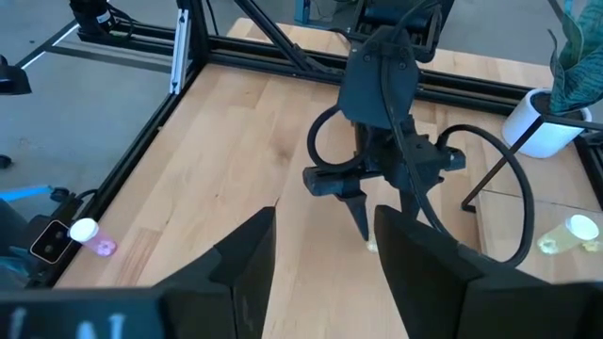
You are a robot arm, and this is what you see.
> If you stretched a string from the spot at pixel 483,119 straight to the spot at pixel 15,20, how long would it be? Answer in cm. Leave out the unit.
302.0
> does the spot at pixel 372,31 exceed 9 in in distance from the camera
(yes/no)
Yes
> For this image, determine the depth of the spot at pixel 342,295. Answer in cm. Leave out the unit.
37.3
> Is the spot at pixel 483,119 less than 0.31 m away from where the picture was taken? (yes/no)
No
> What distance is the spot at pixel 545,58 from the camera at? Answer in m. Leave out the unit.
2.145
